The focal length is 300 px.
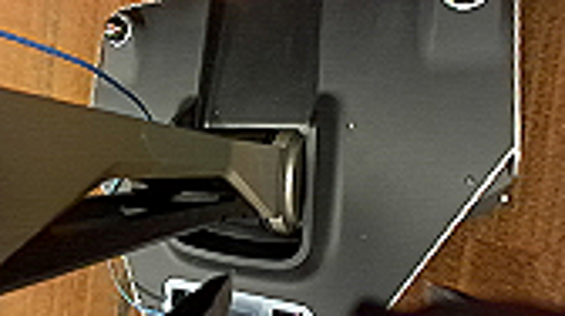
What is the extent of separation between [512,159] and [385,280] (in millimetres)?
196

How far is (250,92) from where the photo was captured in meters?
0.468

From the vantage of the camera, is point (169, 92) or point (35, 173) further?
point (169, 92)

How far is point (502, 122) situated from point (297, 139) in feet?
0.750

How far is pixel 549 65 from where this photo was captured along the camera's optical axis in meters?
0.565

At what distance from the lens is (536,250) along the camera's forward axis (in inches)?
22.69

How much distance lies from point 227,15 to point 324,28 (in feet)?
0.669

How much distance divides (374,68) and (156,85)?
1.127ft

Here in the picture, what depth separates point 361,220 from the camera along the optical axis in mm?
365

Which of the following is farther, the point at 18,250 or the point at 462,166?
the point at 462,166

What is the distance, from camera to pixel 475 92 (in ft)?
1.143

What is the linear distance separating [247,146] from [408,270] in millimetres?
234

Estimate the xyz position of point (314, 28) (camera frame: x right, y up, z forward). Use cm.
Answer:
(4.8, 19.0, 44.4)

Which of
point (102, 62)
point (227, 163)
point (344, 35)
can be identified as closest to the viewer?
point (227, 163)

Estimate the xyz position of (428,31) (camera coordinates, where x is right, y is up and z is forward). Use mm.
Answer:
(178, 154, 369)

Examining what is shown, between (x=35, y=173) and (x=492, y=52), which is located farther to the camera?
(x=492, y=52)

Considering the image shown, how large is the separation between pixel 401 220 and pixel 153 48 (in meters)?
0.466

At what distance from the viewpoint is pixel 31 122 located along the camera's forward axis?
0.418 ft

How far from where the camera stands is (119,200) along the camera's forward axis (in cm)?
22.0

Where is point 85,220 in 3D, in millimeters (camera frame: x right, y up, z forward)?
(-112, -36, 174)

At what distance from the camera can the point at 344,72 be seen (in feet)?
1.284

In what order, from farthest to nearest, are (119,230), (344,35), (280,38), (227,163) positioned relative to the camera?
(280,38) > (344,35) > (227,163) > (119,230)

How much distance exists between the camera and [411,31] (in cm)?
37.4
